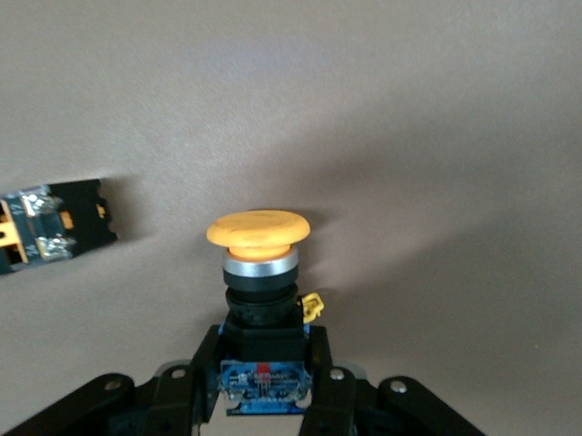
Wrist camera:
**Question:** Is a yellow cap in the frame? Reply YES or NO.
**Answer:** YES

